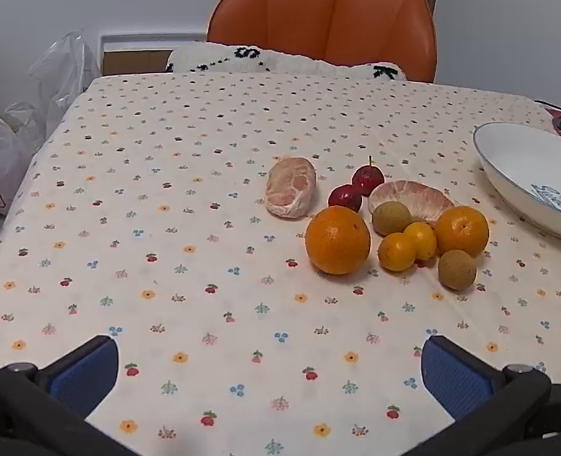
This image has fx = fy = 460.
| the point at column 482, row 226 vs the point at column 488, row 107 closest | The point at column 482, row 226 |
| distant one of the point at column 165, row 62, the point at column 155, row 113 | The point at column 165, row 62 |
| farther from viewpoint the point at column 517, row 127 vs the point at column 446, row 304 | The point at column 517, row 127 |
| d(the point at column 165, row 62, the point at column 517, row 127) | 147 centimeters |
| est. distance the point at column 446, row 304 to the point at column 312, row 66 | 70 centimeters |
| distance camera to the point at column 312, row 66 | 87 centimeters |
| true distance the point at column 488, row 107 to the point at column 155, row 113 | 48 centimeters |
